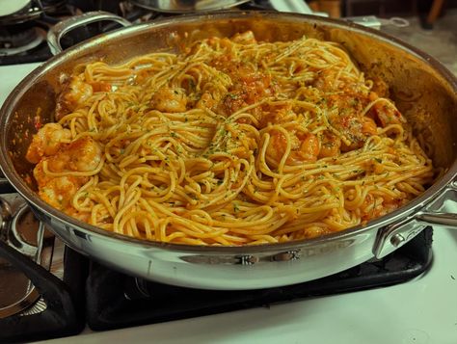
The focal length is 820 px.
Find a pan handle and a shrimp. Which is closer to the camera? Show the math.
Pan handle: at (77, 23), depth ≈ 70.4 cm
Shrimp: at (67, 163), depth ≈ 62.0 cm
Depths: 62.0 < 70.4
Answer: shrimp
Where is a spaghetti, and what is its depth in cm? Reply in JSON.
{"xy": [229, 145], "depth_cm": 61.6}
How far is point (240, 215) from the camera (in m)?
0.593
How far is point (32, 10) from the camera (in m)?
0.850
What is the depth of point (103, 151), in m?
0.635
